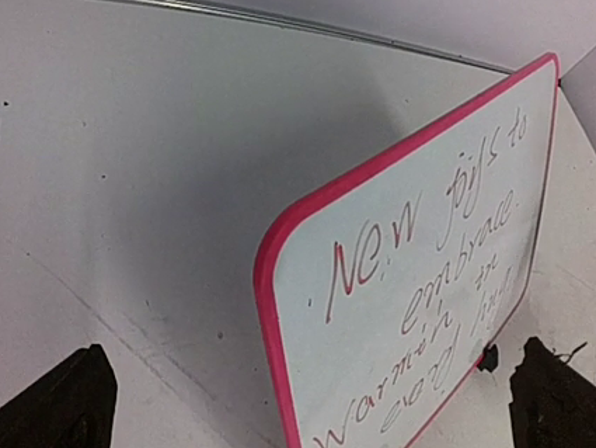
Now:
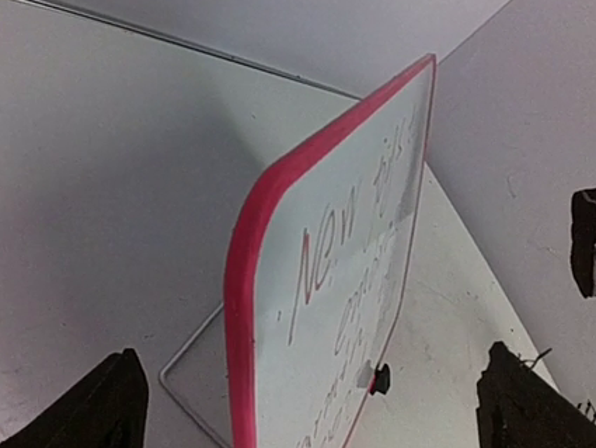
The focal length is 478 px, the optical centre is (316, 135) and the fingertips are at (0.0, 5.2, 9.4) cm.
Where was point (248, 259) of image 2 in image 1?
[264, 268]
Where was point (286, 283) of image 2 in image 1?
[316, 281]
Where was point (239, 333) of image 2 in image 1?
[264, 314]
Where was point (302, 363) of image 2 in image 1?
[348, 337]
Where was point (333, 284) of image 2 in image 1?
[386, 278]
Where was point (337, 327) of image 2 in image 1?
[402, 311]
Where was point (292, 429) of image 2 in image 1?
[341, 388]
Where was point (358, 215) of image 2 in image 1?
[420, 223]
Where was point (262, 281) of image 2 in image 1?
[284, 281]
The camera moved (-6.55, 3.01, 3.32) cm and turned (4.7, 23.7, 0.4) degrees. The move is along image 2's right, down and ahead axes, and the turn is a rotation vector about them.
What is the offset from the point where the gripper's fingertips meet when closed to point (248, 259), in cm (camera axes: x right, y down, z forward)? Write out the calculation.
In image 1: (264, 268)
Lens distortion: small
With the camera's turn undone = (264, 268) rotated by (-4.7, -23.7, -0.4) degrees = (37, 337)
Parallax in x = 37 - 248 = -211 px
Pixels from centre = 37 - 316 = -279 px
Depth = (focal length × move right - pixels from centre × move ahead) / parallax = (478 × (-6.55) - (-279) × 3.32) / (-211) = (-3130.9 - (-926.28)) / (-211) = -2204.62 / (-211) = 10.4 cm
Right of the camera = (x - centre x) × depth / focal length = (248 - 316) × 10.4 / 478 = -1.5 cm
Down from the camera = (y - centre y) × depth / focal length = (259 - 135) × 10.4 / 478 = 2.7 cm
From the fingertips = (right, down, depth) - fingertips = (-1.5, 2.7, 10.4) - (0.0, 5.2, 9.4) = (-1.5, -2.5, 1.0) cm
Between the fingers? no
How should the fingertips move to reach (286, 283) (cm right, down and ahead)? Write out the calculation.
In image 1: (316, 281)
Lens distortion: small
With the camera's turn undone = (316, 281) rotated by (-4.7, -23.7, -0.4) degrees = (104, 342)
Parallax in x = 104 - 286 = -182 px
Pixels from centre = 104 - 316 = -212 px
Depth = (focal length × move right - pixels from centre × move ahead) / parallax = (478 × (-6.55) - (-212) × 3.32) / (-182) = (-3130.9 - (-703.84)) / (-182) = -2427.06 / (-182) = 13.3 cm
Right of the camera ≈ -0.9 cm
Down from the camera ≈ 4.3 cm
From the fingertips = (right, down, depth) - fingertips = (-0.9, 4.3, 13.3) - (0.0, 5.2, 9.4) = (-0.9, -0.9, 3.9) cm
Between the fingers? no
